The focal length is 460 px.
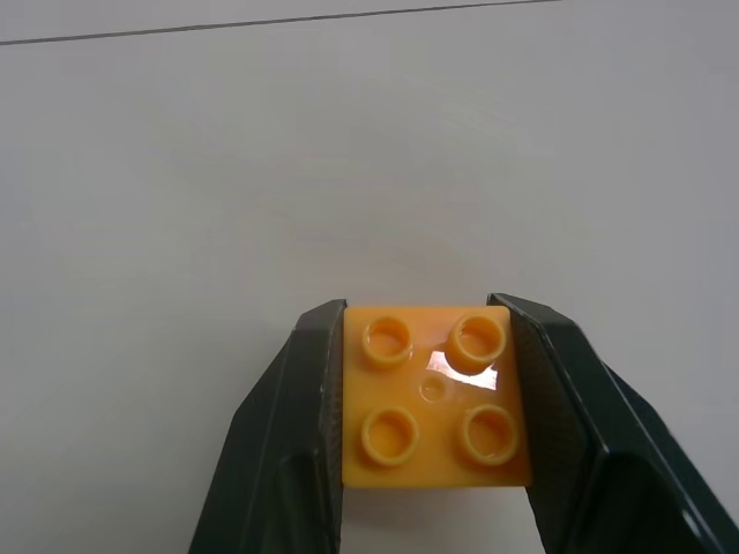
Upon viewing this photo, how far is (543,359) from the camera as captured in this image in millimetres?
71

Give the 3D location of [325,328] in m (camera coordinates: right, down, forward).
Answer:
(-0.008, 0.009, 0.079)

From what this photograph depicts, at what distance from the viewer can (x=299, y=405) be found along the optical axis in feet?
0.205

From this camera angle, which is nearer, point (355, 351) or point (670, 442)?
point (670, 442)

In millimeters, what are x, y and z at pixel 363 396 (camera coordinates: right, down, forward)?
(-1, 21, 80)

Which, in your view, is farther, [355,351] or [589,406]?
[355,351]

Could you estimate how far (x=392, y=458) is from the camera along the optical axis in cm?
7.3

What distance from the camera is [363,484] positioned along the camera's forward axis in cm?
7.5

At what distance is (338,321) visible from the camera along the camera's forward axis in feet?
0.277

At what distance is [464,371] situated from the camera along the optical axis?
8.1 cm

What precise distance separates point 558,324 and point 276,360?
46mm

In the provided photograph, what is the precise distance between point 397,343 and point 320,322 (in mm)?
15

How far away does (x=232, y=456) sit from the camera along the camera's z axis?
0.060 meters

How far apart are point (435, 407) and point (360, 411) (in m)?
0.013

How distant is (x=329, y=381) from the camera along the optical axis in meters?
0.070

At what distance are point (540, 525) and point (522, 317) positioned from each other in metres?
0.034

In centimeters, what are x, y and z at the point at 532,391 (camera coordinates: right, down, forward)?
(2.7, 1.8, 7.4)

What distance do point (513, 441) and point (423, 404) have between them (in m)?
0.016

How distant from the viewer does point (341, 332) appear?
85 mm

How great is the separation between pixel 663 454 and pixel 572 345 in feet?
0.061
